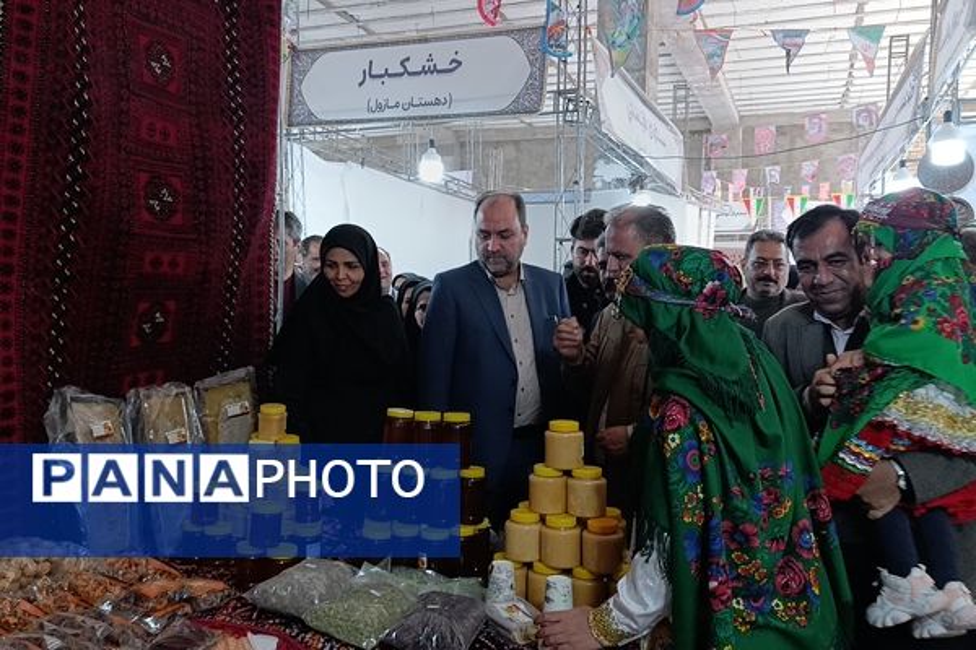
Query: Does the man wearing glasses located at (766, 278) appear deeper in the image than the glass jar of honey located at (472, 494)?
Result: yes
Query: distance from camera to the packaged nut bag located at (85, 418)?
Result: 2.90 m
Query: Please tell me the depth of the man in dark suit located at (495, 348) as seen from the camera.
Result: 3.46 m
